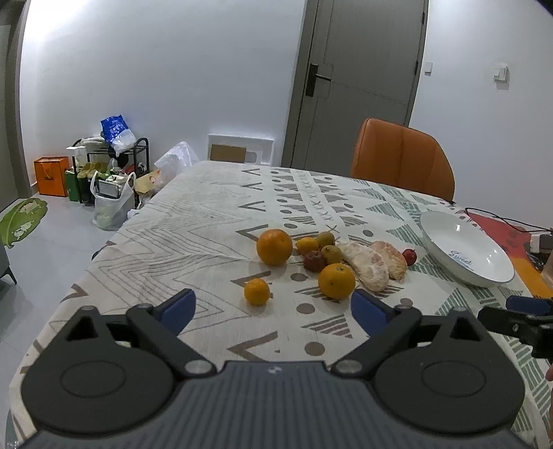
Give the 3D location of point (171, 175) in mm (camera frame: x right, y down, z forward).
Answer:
(-683, -367, 1579)

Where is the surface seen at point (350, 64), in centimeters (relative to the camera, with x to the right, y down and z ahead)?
(51.4, -113.3, 142.6)

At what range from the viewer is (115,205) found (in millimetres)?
1421

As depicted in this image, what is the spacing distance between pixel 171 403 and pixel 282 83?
178.7 centimetres

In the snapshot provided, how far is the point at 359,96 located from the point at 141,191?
5.351ft

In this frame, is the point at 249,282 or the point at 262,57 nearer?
the point at 249,282

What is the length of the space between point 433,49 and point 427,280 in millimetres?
1819

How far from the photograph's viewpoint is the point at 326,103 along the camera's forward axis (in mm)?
1579

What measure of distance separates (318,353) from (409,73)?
1992 mm

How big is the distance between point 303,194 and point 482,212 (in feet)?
2.15

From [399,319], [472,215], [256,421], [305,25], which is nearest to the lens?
[256,421]

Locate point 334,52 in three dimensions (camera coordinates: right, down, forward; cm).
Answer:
(39.7, -119.2, 138.6)

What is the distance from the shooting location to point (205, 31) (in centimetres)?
128.6

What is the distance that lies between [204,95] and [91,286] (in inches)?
65.81

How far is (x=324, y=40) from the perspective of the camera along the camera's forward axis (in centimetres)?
134.2

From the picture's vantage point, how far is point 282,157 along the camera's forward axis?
1.78 m

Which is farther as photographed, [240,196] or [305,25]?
[305,25]

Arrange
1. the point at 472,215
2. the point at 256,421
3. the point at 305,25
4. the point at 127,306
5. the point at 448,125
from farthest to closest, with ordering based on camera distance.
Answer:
1. the point at 305,25
2. the point at 448,125
3. the point at 472,215
4. the point at 127,306
5. the point at 256,421

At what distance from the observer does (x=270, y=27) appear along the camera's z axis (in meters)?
1.30

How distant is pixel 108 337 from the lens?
6.4 centimetres

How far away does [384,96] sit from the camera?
153.4cm

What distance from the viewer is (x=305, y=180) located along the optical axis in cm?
54.8

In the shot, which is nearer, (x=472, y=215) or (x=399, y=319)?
(x=399, y=319)
